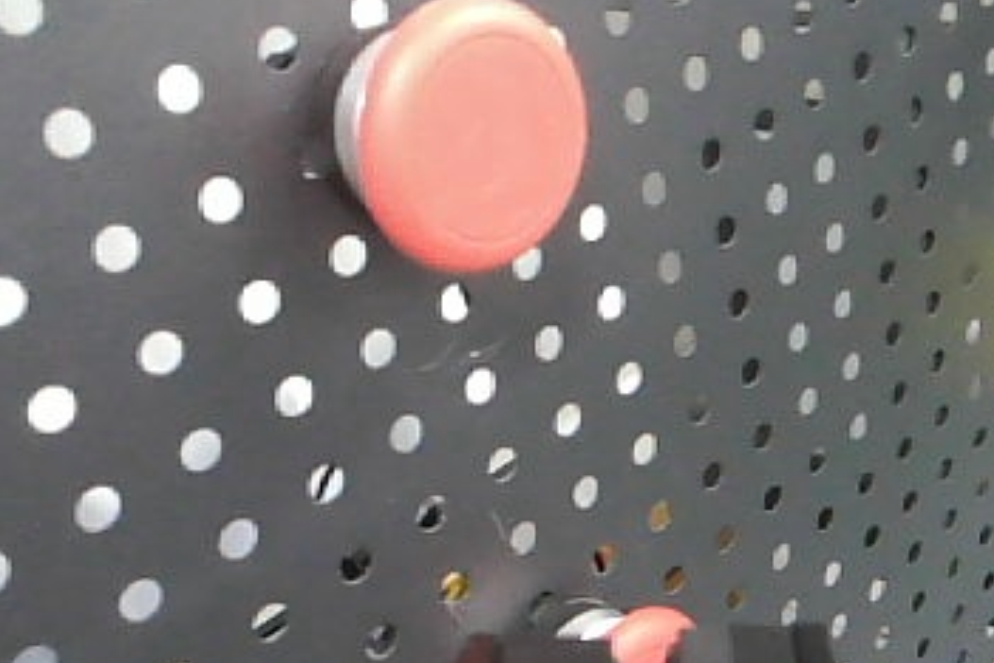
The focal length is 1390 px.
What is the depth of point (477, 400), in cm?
24.4
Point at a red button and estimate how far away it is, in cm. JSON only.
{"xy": [463, 128], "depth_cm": 19.8}
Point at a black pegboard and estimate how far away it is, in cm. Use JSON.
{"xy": [55, 463], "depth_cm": 19.1}
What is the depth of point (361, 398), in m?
0.225
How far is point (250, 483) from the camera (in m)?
0.214
